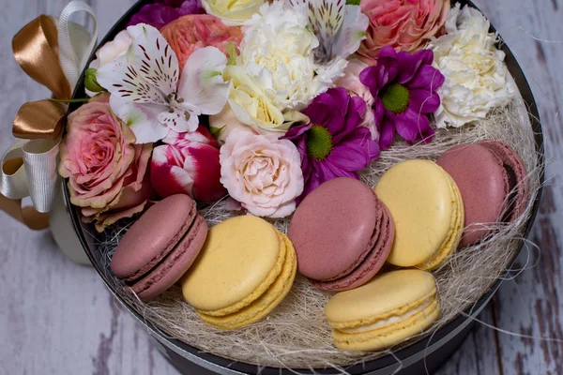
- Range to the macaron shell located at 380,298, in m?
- approx. 0.385 metres
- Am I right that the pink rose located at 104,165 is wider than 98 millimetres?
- no
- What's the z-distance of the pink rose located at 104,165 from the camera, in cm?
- approx. 40.8 centimetres
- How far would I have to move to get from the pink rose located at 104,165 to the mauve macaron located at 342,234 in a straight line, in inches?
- approx. 3.8 inches
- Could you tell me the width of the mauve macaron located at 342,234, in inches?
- approx. 1.7 inches
